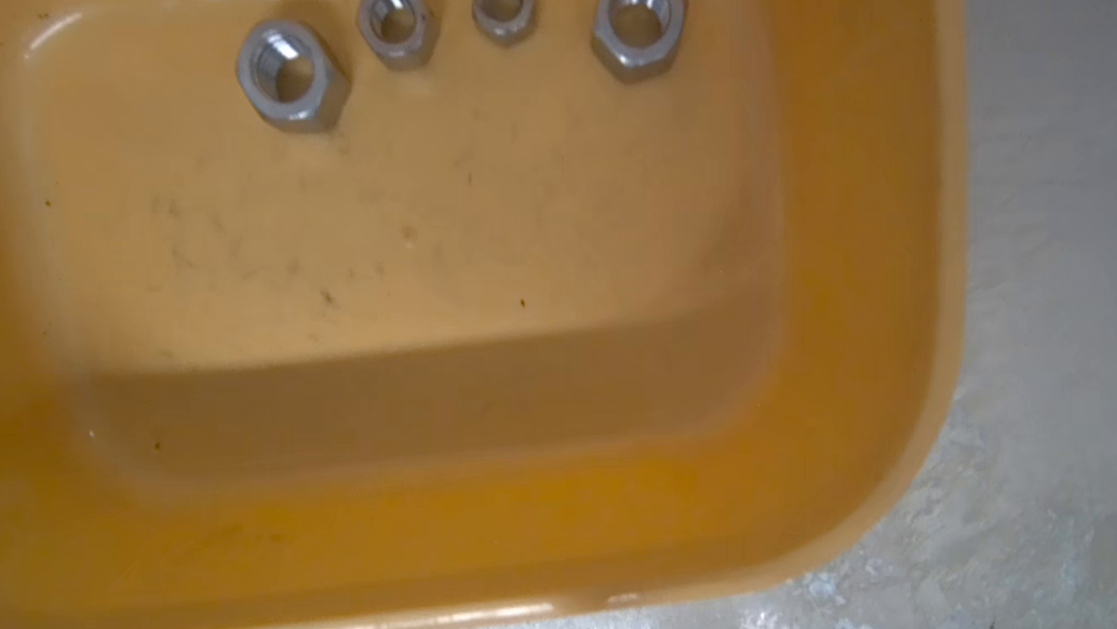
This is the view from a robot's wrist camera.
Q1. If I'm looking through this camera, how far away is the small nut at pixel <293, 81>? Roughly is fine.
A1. 16 cm.

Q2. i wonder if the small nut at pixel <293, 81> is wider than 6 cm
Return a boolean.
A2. False

